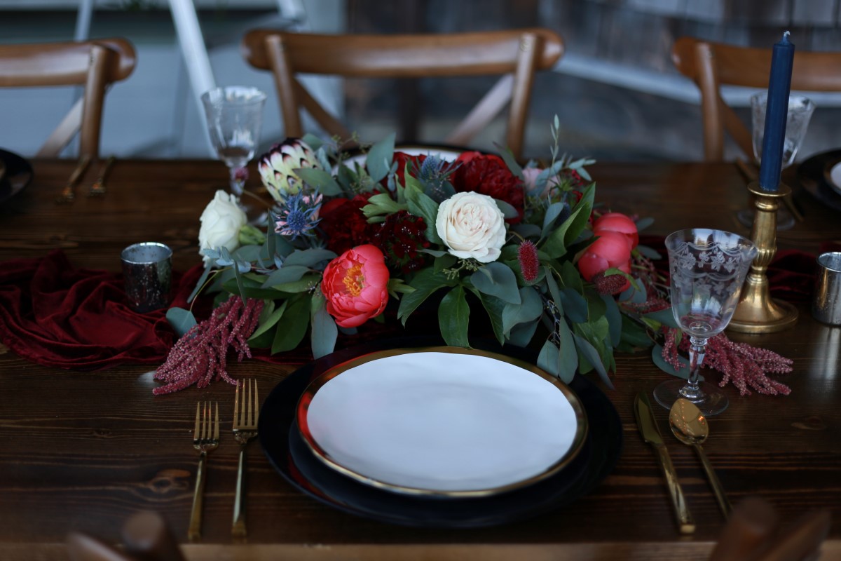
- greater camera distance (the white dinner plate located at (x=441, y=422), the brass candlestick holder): The brass candlestick holder.
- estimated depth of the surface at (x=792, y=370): 1.32 meters.
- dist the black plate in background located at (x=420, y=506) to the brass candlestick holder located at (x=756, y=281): 0.54 meters.
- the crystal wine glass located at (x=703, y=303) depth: 1.21 meters.
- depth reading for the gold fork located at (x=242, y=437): 1.18 meters.
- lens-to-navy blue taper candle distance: 1.29 meters.
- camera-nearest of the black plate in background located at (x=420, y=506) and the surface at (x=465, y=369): The black plate in background located at (x=420, y=506).
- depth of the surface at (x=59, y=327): 1.35 meters.
